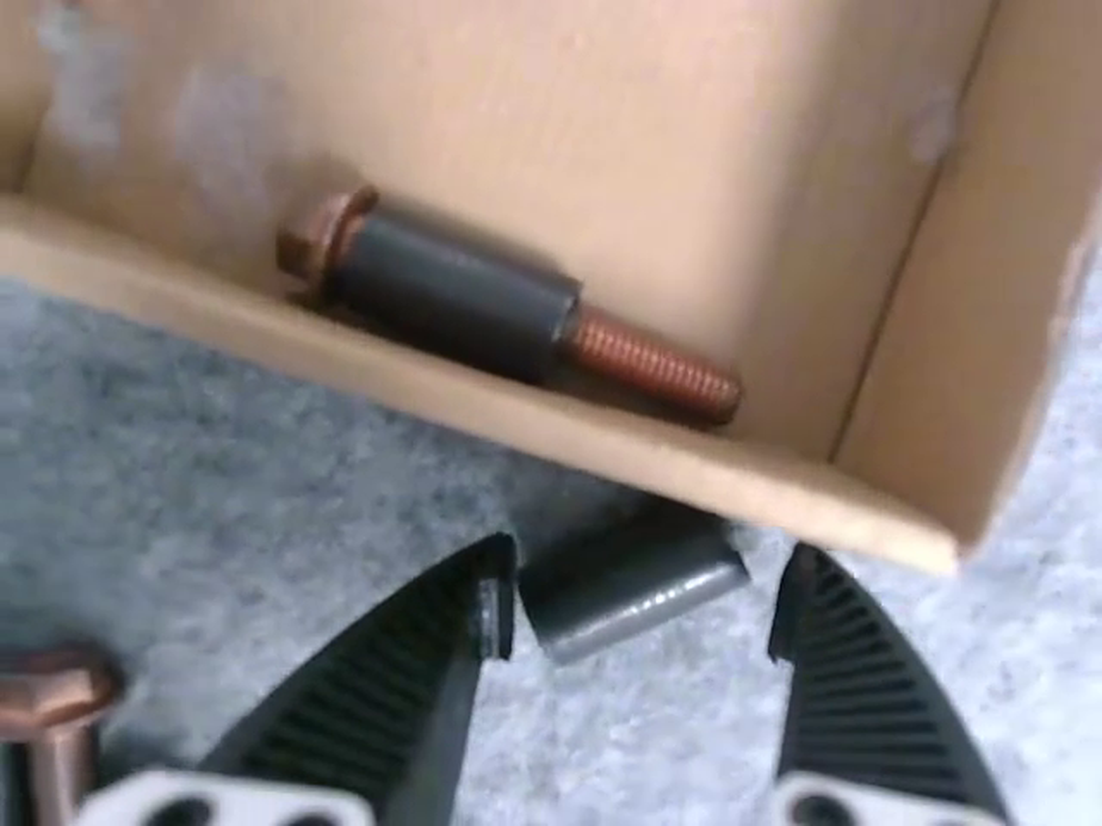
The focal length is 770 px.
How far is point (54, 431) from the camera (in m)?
0.141
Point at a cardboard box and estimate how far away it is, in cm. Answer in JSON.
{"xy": [603, 140], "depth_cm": 13.2}
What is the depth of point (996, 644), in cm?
13.3
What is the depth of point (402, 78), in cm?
13.3
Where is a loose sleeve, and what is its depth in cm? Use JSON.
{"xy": [603, 606], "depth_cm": 12.5}
